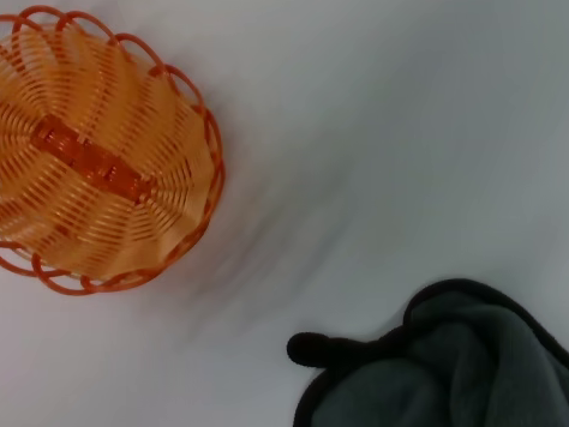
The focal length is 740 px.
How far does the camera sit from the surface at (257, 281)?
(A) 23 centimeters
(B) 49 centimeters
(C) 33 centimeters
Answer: C
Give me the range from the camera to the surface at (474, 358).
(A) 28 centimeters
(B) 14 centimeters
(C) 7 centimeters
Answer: A
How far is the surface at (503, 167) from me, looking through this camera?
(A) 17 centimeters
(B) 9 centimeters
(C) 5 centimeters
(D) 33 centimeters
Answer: D
